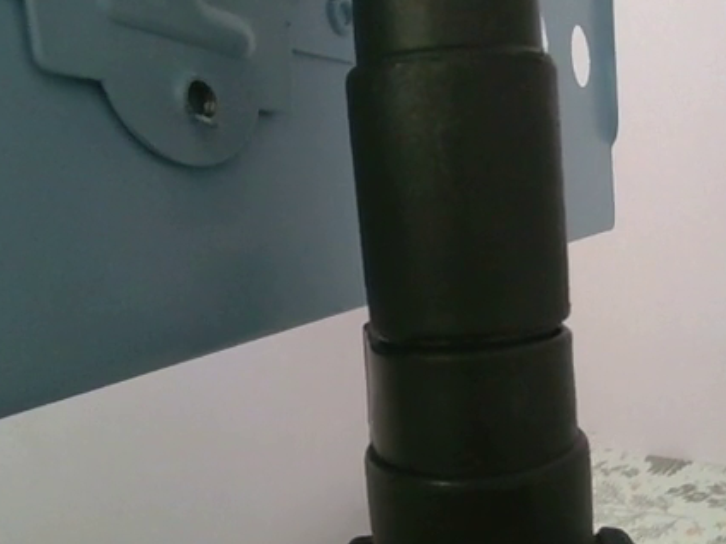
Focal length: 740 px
**Question:** How far off is the surface at (449, 474) from whoever took this picture in cm? Number only.
**Answer:** 8.0

**Question:** Is the surface at (130, 170) nearer to the camera than the surface at (440, 508), or the other way round?
**Answer:** surface at (440, 508)

**Question:** The surface at (274, 339) vs the surface at (165, 331), which is nearer the lens?
**Answer:** surface at (165, 331)

**Question:** Estimate how far from the lens the surface at (0, 337) is. Use cm. Number only.
**Answer:** 9.0

**Question:** distance from camera to the surface at (456, 295) in cm? Number only.
**Answer:** 7.9

**Question:** what is distance between the surface at (274, 339) and the surface at (0, 337)
Use cm. Number only.
**Answer:** 82.4

